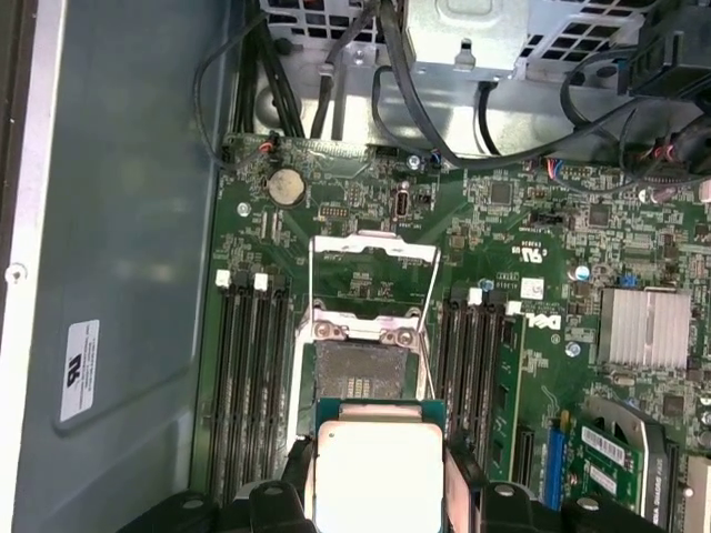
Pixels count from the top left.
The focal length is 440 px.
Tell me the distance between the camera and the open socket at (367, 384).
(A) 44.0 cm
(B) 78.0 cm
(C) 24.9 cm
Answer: C
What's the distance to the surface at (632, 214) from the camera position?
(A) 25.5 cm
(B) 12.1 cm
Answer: A
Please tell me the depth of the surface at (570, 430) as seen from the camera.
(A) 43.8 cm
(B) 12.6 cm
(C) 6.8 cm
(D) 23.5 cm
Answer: D
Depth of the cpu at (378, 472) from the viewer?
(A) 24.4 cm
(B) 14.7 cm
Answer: B
